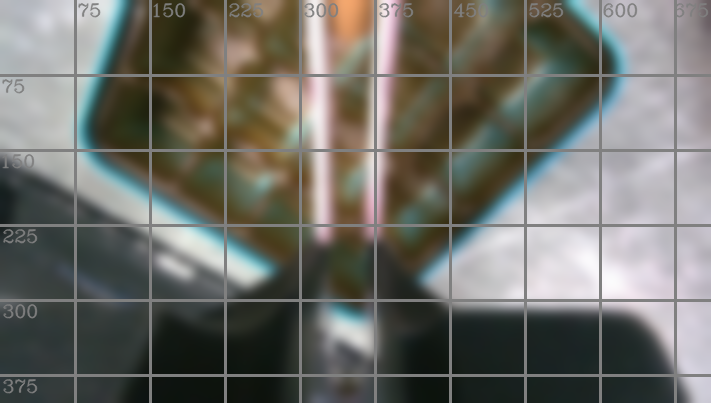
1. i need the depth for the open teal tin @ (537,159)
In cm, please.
Its depth is about 16.4 cm.
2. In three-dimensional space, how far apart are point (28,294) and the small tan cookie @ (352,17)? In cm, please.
Roughly 35.5 cm in a straight line.
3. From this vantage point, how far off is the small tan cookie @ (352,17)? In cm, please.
Roughly 10.2 cm.
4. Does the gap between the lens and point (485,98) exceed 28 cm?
No.
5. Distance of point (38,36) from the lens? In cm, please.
Approximately 20.7 cm.
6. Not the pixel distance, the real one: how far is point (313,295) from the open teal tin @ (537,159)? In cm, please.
~12.7 cm
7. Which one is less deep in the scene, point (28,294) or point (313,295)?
Pretty sure it's point (313,295).
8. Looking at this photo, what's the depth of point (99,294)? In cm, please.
It's roughly 28.7 cm from the lens.
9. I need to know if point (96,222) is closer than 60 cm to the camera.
Yes.
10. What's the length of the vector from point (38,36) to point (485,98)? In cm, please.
Estimated: 25.6 cm.
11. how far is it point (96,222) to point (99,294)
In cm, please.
6.6 cm or so.
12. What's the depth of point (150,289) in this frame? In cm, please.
About 28.7 cm from the camera.
